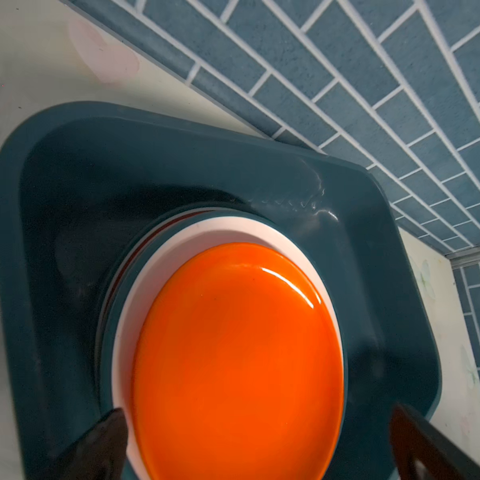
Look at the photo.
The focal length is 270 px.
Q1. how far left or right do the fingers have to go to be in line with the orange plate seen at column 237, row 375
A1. Left 0.4in.

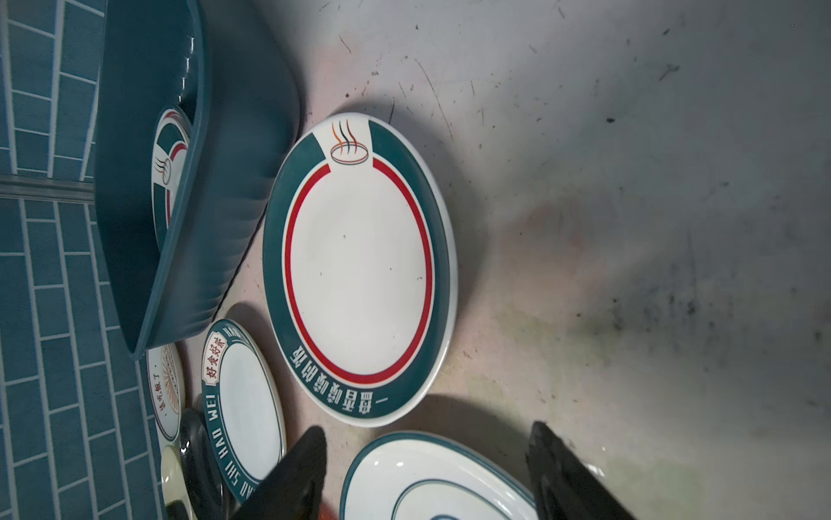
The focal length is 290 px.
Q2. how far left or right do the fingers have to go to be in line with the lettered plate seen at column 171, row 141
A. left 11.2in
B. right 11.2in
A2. A.

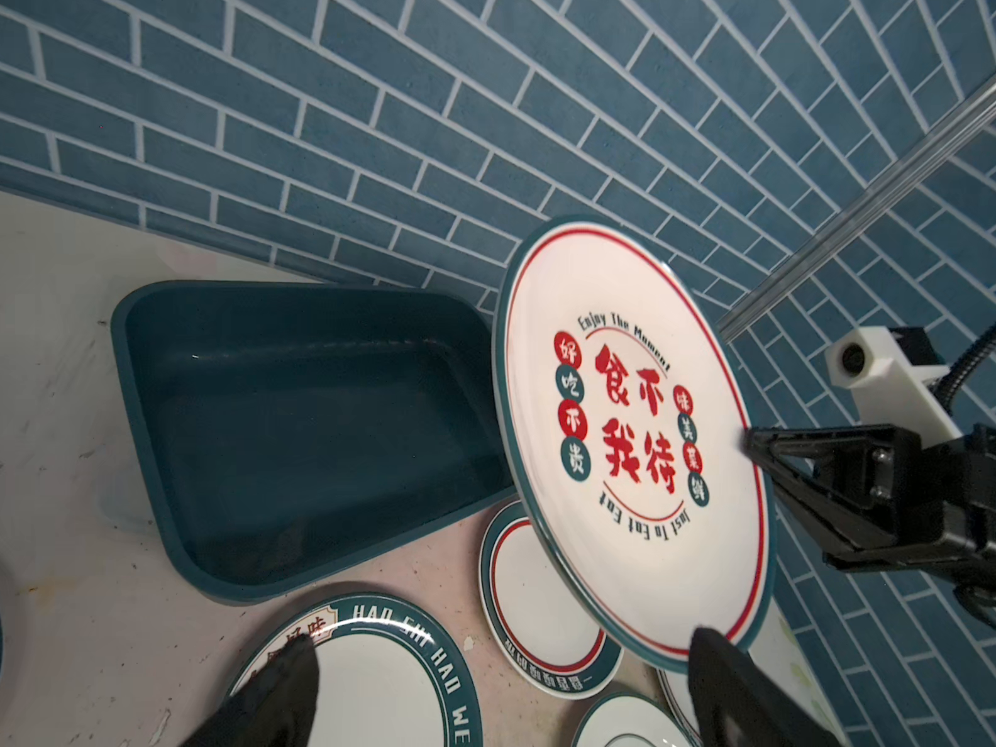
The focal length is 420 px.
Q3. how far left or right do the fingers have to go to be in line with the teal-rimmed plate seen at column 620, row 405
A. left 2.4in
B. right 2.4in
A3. B.

